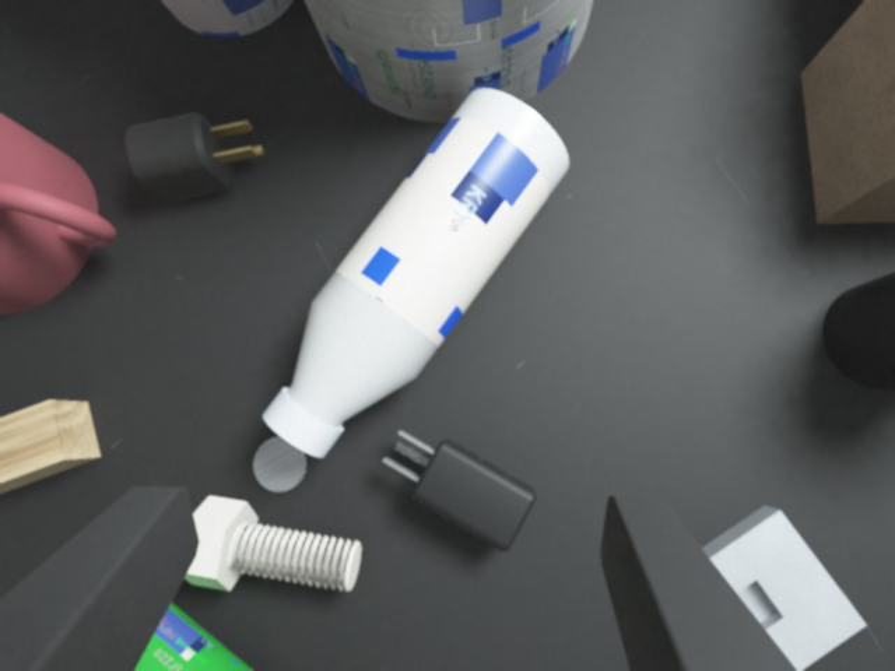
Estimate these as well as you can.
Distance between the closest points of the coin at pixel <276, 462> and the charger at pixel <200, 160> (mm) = 120
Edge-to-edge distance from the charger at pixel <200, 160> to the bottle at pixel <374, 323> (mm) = 68
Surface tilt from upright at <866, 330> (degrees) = 0
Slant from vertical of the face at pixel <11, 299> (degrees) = 0
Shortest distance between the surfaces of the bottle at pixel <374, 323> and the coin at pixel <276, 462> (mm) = 12
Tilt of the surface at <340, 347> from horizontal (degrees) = 23
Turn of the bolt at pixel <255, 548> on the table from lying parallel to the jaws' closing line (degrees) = 7
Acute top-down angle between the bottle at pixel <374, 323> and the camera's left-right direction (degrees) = 54
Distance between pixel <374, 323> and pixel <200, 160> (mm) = 113
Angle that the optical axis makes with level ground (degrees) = 80
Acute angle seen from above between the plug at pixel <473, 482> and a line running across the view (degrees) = 30
